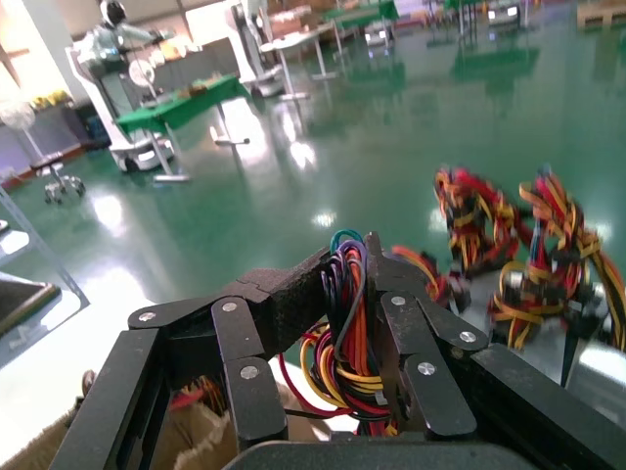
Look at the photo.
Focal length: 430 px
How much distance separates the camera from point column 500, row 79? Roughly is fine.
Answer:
Measured from the camera, point column 500, row 79 is 3.9 metres away.
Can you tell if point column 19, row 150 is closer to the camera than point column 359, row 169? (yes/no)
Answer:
no
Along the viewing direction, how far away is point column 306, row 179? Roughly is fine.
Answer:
From the viewpoint of this photo, point column 306, row 179 is 3.2 metres away.
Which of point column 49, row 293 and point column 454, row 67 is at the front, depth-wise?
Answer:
Looking at point column 49, row 293 and point column 454, row 67, what sits nearer the lens is point column 49, row 293.
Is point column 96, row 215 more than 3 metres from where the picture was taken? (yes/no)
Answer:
yes
